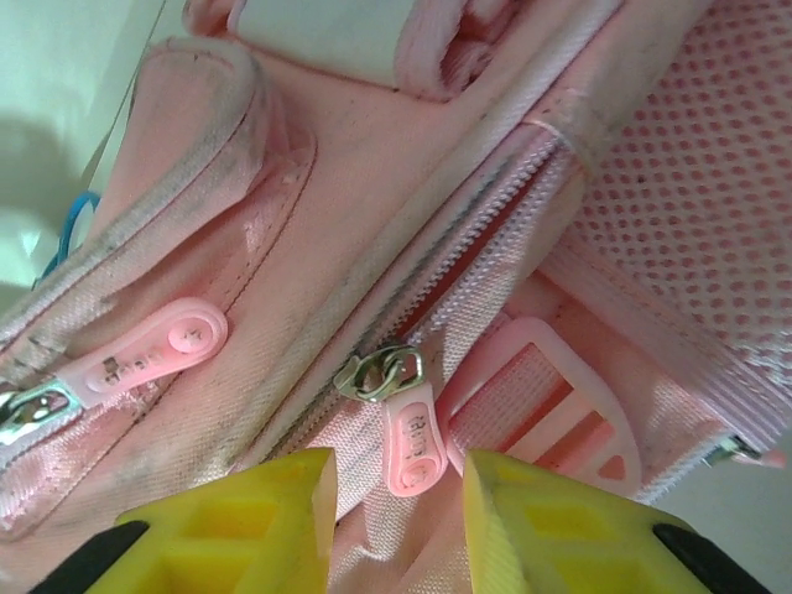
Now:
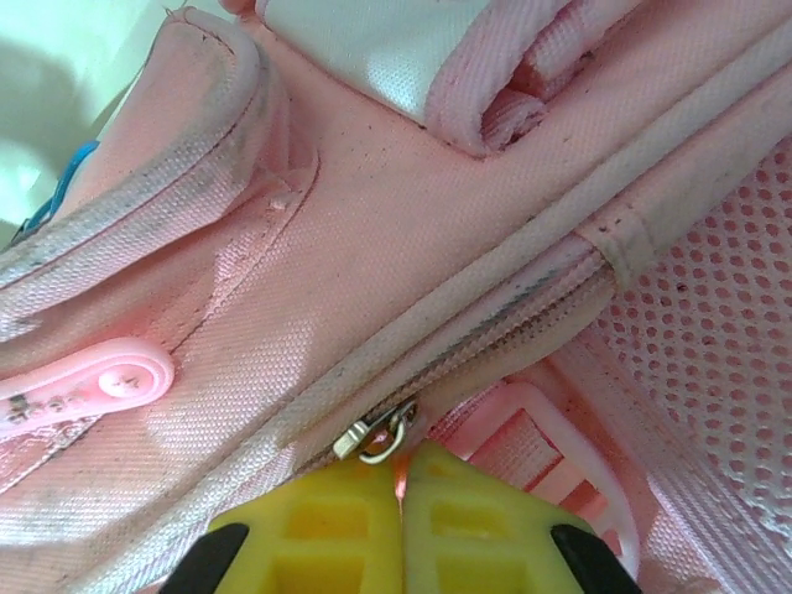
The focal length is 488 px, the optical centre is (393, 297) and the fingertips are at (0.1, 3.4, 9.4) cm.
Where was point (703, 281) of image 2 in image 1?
[659, 169]
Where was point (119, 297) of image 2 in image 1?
[175, 274]
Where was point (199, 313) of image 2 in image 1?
[241, 280]
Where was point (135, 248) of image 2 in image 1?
[184, 227]
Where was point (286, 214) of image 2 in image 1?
[298, 185]
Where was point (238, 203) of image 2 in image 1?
[257, 182]
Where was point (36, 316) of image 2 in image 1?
[114, 295]
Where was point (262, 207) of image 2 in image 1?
[277, 183]
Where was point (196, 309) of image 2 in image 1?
[237, 277]
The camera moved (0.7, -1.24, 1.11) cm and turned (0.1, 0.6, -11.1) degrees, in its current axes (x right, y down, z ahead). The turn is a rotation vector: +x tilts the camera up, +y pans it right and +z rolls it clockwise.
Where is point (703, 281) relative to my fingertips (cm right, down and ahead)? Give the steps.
Match in image 1: (659, 169)
Lens distortion: small
Without the rotation = (659, 169) rotated by (-0.1, -0.6, 11.1) degrees = (672, 223)
Shift in y = 223 − 281 = -58 px
Pixels from centre = 223 − 297 = -74 px
Depth = (focal length × move down − pixels from centre × move ahead) ÷ shift = (488 × (-1.24) − (-74) × 1.11) ÷ (-58) = (-605.12 − (-82.14)) ÷ (-58) = -522.98 ÷ (-58) = 9.0 cm
Right of the camera = (x − centre x) × depth ÷ focal length = (703 − 393) × 9.0 ÷ 488 = 5.7 cm
Down from the camera = (y − centre y) × depth ÷ focal length = (281 − 297) × 9.0 ÷ 488 = -0.3 cm
From the fingertips = (right, down, depth) − fingertips = (5.7, -0.3, 9.0) − (0.1, 3.4, 9.4) = (5.6, -3.7, -0.4) cm
If I closed now, would that point be between the fingertips? no
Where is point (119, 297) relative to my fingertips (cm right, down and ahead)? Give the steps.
Match in image 1: (175, 274)
Lens distortion: small
Without the rotation = (175, 274) rotated by (-0.1, -0.6, 11.1) degrees = (177, 233)
Shift in y = 233 − 297 = -64 px
Pixels from centre = 233 − 297 = -64 px
Depth = (focal length × move down − pixels from centre × move ahead) ÷ shift = (488 × (-1.24) − (-64) × 1.11) ÷ (-64) = (-605.12 − (-71.04)) ÷ (-64) = -534.08 ÷ (-64) = 8.3 cm
Right of the camera = (x − centre x) × depth ÷ focal length = (119 − 393) × 8.3 ÷ 488 = -4.7 cm
Down from the camera = (y − centre y) × depth ÷ focal length = (297 − 297) × 8.3 ÷ 488 = 0.0 cm
From the fingertips = (right, down, depth) − fingertips = (-4.7, 0.0, 8.3) − (0.1, 3.4, 9.4) = (-4.8, -3.4, -1.1) cm
If I closed now, would that point be between the fingertips? no
